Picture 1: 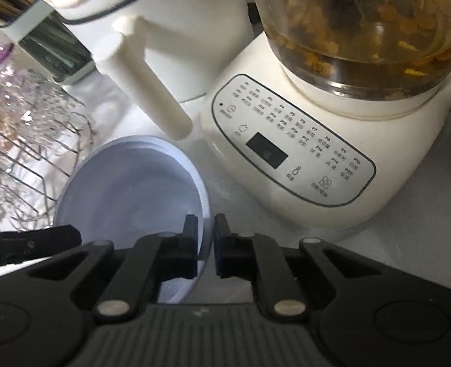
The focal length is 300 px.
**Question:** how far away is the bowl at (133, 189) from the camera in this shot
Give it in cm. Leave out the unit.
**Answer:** 19

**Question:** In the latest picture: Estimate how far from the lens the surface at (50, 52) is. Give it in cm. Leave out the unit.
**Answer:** 33

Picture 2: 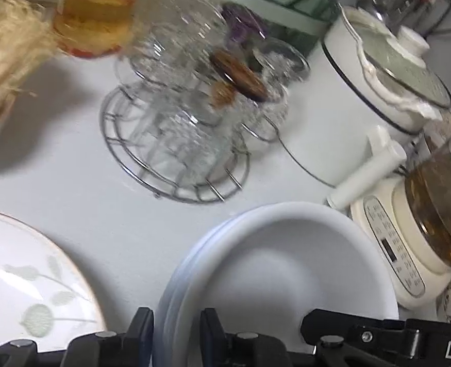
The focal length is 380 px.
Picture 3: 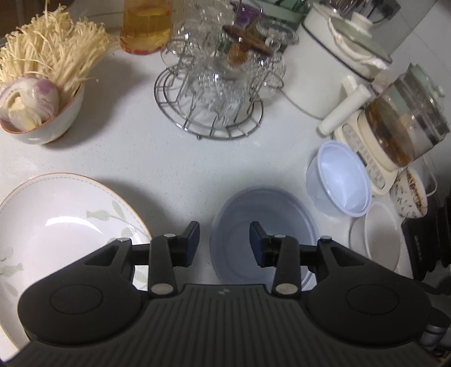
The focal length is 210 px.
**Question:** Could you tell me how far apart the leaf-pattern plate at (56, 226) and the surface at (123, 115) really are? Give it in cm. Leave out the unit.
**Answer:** 16

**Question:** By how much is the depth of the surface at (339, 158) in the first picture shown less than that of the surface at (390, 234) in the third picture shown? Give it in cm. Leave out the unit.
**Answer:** 8

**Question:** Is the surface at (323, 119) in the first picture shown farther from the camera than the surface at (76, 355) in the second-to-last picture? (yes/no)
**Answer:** Yes.

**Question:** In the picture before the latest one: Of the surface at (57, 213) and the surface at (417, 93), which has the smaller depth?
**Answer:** surface at (57, 213)

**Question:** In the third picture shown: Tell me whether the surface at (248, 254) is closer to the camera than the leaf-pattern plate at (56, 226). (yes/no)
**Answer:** No.

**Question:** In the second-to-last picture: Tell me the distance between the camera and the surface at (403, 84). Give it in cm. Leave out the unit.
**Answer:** 37

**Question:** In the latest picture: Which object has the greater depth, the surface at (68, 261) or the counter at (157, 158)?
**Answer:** counter at (157, 158)

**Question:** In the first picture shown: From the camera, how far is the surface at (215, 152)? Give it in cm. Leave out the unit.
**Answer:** 22

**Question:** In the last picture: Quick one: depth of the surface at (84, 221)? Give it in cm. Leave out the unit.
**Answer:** 16

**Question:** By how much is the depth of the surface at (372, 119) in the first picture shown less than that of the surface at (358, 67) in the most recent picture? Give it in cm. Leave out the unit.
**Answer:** 6

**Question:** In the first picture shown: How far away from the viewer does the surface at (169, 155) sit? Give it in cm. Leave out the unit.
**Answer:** 16

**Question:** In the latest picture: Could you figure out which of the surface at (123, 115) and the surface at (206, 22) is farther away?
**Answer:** surface at (123, 115)

